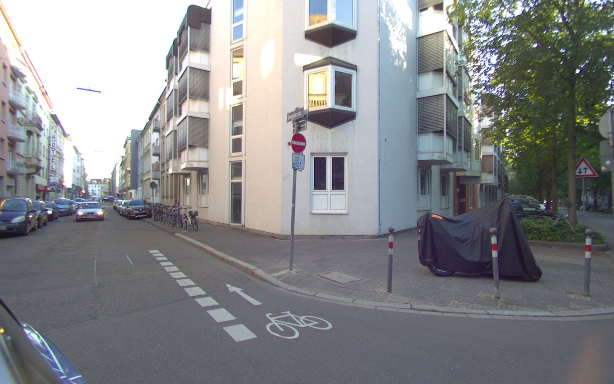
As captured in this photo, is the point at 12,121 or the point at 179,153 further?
the point at 12,121

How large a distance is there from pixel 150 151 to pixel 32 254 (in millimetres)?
36896

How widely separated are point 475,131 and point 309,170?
62.8 ft

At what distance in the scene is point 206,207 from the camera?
19745 mm

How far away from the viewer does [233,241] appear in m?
11.5

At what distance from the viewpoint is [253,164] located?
44.1 ft

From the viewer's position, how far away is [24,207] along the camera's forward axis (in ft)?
45.8

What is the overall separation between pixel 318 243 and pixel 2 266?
802 cm

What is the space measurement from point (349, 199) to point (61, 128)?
6022 cm

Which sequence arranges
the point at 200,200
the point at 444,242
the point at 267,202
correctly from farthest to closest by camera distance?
the point at 200,200, the point at 267,202, the point at 444,242

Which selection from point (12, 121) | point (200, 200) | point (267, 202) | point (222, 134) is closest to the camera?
point (267, 202)

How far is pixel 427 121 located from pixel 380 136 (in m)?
4.72

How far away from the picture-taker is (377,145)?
11.3 metres

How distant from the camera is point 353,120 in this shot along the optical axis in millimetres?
11329

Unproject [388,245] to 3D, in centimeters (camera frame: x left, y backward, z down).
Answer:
(-260, -959, 160)

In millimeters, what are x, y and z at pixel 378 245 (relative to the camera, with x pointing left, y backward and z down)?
(-2313, -9687, 1605)

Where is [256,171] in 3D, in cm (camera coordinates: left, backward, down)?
(186, -1316, -80)

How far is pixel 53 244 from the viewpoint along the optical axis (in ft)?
37.1

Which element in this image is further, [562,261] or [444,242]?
[562,261]

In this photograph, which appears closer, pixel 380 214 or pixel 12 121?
pixel 380 214

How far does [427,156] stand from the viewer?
589 inches

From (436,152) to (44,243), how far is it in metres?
16.3

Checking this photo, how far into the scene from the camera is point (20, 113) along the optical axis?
1145 inches
